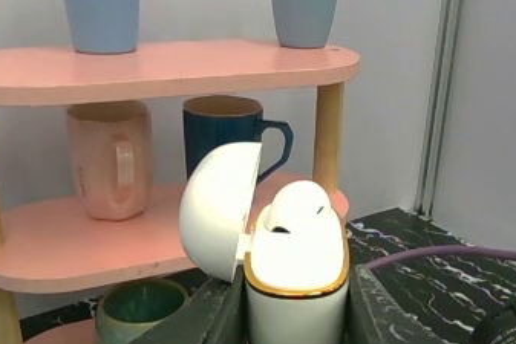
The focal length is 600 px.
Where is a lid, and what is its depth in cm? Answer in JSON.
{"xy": [216, 201], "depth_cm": 12.0}
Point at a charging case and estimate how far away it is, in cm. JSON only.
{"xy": [291, 254], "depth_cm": 12.4}
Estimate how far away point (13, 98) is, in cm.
44.5
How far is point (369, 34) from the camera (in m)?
0.96
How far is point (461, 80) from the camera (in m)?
1.06
